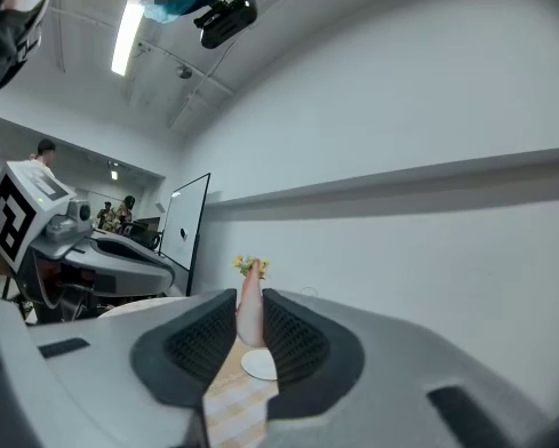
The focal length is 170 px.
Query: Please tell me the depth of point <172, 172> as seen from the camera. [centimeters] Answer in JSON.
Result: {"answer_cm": 286.2}
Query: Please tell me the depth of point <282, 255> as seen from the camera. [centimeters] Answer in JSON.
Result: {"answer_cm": 117.6}
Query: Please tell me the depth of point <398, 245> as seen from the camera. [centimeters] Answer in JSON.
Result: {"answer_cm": 75.6}
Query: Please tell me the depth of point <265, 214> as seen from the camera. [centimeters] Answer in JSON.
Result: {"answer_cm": 135.4}
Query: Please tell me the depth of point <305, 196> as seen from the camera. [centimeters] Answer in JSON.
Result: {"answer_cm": 114.1}
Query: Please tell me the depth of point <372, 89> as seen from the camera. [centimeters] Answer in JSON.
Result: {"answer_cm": 76.8}
